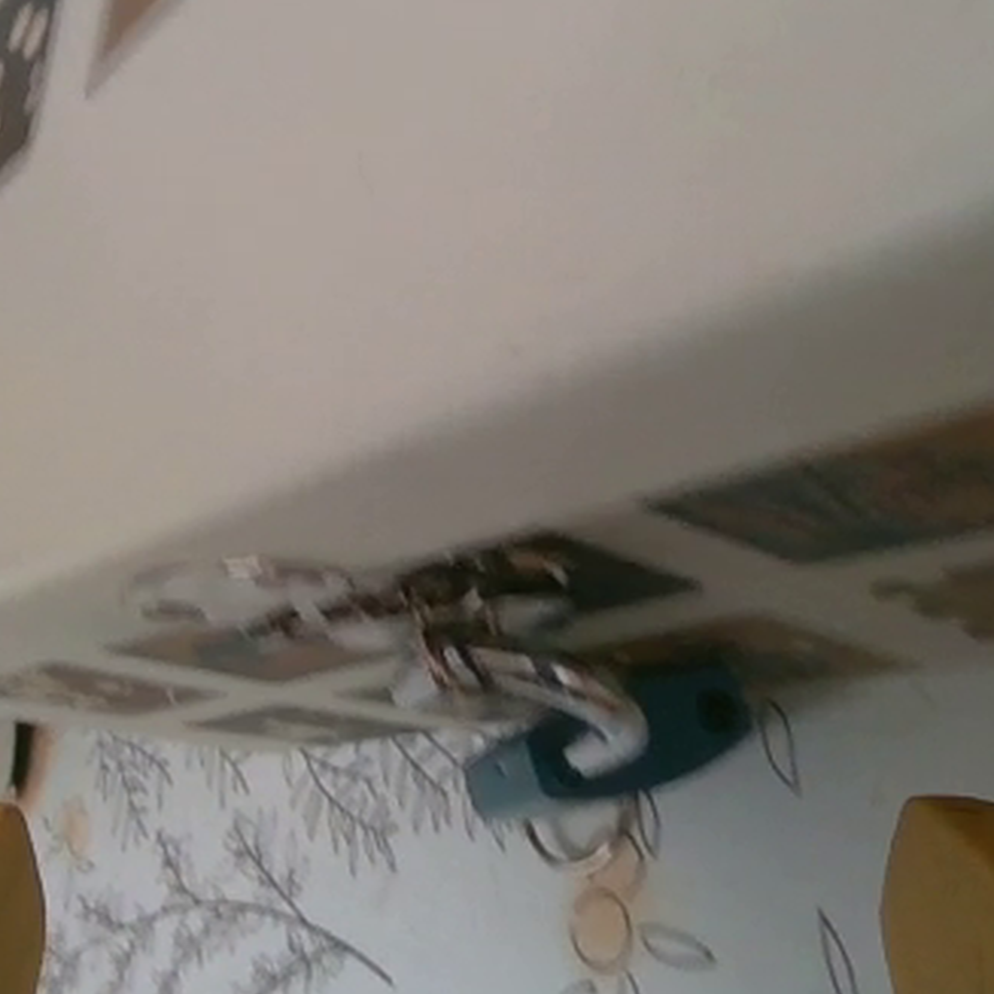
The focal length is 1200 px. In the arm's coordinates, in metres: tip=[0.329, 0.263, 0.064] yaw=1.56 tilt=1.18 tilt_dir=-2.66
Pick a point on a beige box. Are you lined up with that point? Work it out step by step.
Beige box: at (697, 95)
Going straight down, the gripper lands at: (837, 907)
Gap right in the picture ≈ 0.052 m, ignoring height (the point only appears left of the landing spot because of the viewpoint)
Gap up in the picture ≈ 0.024 m
Picture right, in the arm's axes = (cos(yaw), sin(yaw)) = (cos(1.56), sin(1.56)) = (0.011, 1.000)
Picture up, in the arm's axes = (-sin(yaw), cos(yaw)) = (-1.000, 0.011)
Move = gap right × picture right + gap up × picture up = 0.052 × (0.011, 1.000) + 0.024 × (-1.000, 0.011) = (-0.023, 0.052) m
New position = tip + move = (0.329, 0.263) + (-0.023, 0.052) = (0.306, 0.315) m
Distance to move = √((-0.023)² + 0.052²) = 0.057 m
Lined up (within 0.02 m)? 0.057 ≥ 0.02, so no
